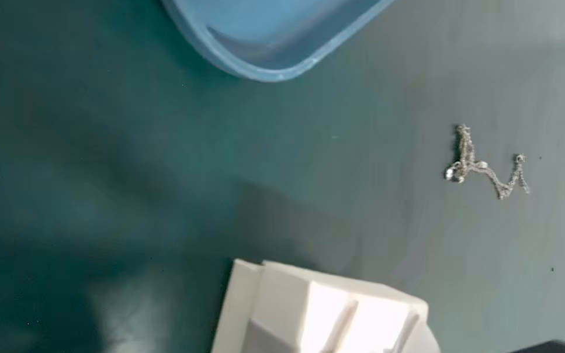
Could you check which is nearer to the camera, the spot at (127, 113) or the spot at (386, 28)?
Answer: spot at (127, 113)
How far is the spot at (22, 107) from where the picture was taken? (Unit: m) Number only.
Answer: 0.079
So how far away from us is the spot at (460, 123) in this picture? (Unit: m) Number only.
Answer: 0.249
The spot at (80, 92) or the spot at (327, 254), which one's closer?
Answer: spot at (80, 92)
